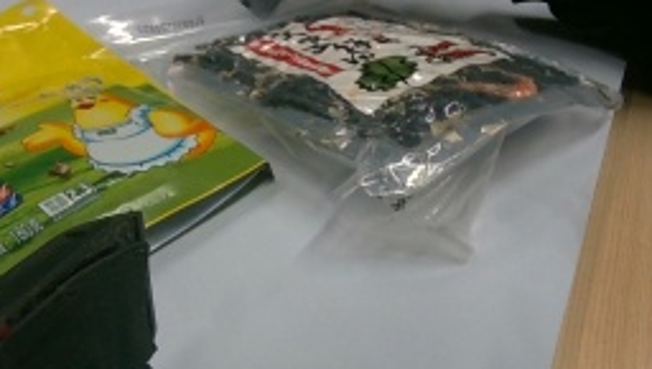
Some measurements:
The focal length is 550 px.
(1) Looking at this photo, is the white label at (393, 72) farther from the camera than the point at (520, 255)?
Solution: yes
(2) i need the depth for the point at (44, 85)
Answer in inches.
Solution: 11.2
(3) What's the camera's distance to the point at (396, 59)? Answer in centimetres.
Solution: 28.2
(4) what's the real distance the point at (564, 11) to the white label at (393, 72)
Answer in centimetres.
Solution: 14.7
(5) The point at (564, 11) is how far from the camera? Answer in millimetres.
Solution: 344
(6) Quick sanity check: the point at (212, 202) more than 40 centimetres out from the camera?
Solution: no
